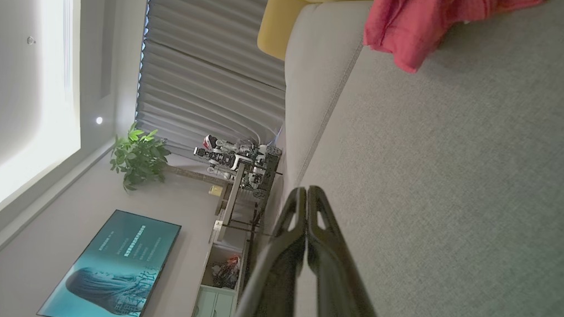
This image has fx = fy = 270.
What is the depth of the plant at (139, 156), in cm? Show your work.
Actual size ≈ 76.5 cm
Edge pixels: (132, 190), (145, 134)
Apparent size = √((145 − 132)² + (190 − 134)²) = 57 px
Depth = focal length × actual size / apparent size = 270 × 76.5 / 57 = 362.4 cm
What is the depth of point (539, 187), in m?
0.138
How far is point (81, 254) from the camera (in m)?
2.557
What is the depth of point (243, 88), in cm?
398.3
